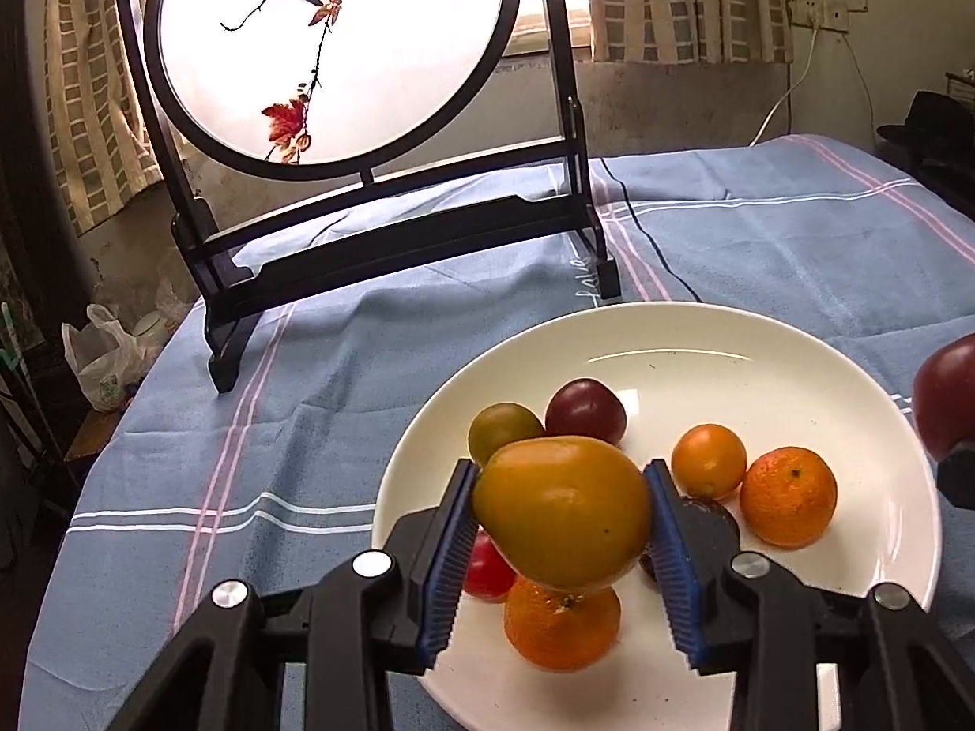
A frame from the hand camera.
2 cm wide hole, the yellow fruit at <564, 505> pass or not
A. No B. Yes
A
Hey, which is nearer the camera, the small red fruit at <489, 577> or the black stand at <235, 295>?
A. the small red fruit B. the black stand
A
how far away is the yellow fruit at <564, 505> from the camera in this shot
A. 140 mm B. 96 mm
B
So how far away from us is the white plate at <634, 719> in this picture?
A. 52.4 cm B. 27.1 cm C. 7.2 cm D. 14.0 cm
D
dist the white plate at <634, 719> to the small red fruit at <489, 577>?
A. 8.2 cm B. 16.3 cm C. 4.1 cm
A
